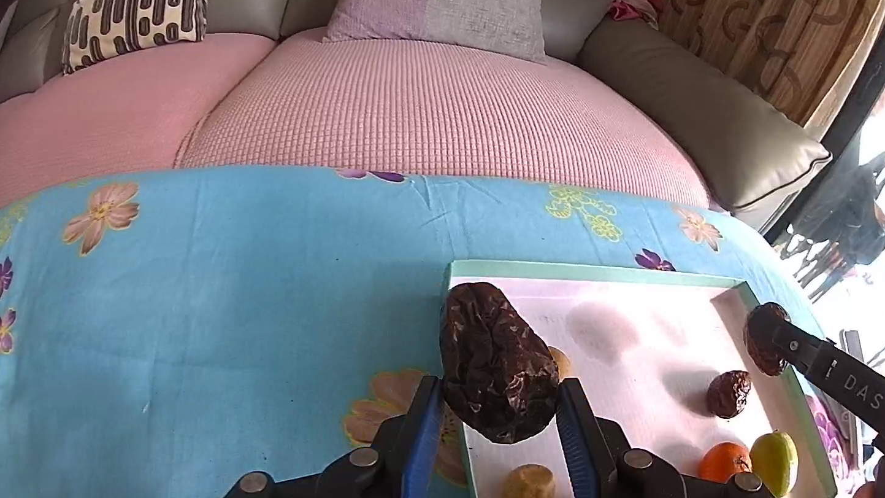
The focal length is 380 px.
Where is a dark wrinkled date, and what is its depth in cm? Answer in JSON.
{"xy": [495, 360], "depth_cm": 11.2}
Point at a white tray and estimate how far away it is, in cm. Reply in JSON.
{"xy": [612, 276], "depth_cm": 25.8}
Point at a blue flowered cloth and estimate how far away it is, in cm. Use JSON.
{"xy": [213, 297], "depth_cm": 17.9}
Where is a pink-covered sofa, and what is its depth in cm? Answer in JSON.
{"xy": [427, 99], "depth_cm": 39.4}
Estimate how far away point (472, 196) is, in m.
0.304
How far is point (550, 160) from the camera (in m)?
0.404
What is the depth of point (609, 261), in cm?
30.5
